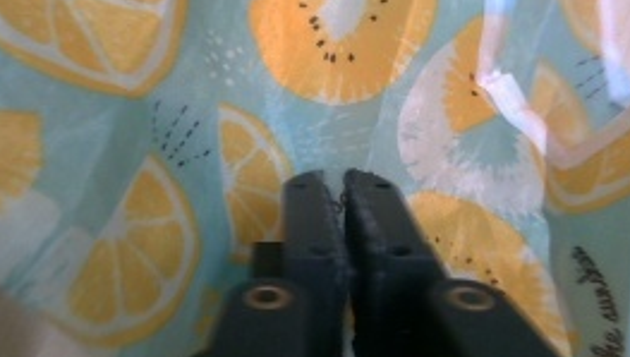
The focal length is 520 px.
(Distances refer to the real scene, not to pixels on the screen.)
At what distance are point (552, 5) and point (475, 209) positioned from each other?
0.056 m

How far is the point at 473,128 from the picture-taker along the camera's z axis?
0.404 feet

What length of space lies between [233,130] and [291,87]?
0.054ft

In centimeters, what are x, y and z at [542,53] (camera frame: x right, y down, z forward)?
(5.6, -3.1, 13.2)

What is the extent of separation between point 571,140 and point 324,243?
0.258ft

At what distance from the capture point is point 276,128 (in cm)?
11.3

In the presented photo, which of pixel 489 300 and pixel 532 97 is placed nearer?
pixel 489 300

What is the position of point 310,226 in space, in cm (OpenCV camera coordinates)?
(-0.1, 0.8, 8.8)

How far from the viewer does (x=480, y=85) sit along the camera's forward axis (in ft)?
0.413

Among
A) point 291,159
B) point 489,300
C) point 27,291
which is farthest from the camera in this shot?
point 291,159

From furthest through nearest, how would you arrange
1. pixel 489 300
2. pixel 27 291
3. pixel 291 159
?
pixel 291 159
pixel 27 291
pixel 489 300

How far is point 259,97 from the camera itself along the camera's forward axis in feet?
0.372

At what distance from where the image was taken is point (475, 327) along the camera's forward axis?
0.066 m

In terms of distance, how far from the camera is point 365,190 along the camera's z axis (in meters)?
0.099

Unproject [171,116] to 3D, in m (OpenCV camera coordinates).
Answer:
(-0.030, -0.013, 0.108)

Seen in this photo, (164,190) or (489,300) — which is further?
(164,190)

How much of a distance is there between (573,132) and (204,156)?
0.089 m

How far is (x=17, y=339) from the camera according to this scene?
0.107 metres

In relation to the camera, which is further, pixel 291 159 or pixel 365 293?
pixel 291 159

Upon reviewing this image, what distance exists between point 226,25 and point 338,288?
2.56 inches

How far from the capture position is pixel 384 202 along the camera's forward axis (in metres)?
0.095

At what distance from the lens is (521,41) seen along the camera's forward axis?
0.132m
